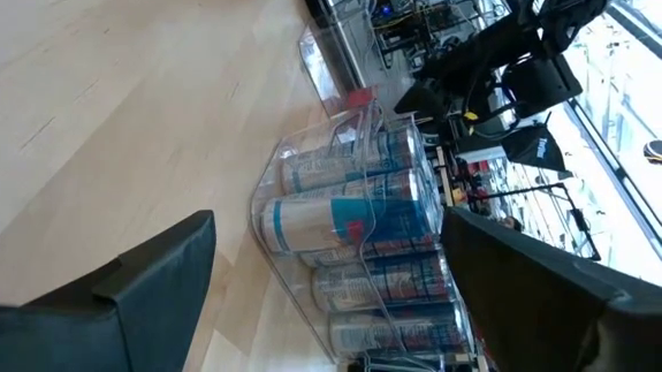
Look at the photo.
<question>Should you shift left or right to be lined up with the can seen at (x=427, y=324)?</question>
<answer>Right.</answer>
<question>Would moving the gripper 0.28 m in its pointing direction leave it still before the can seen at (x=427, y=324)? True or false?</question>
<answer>False.</answer>
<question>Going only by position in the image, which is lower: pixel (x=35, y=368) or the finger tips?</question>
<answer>Pixel (x=35, y=368).</answer>
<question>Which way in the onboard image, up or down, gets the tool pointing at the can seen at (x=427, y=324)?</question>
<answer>Down.</answer>
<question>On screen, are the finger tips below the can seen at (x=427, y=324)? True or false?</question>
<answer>False.</answer>
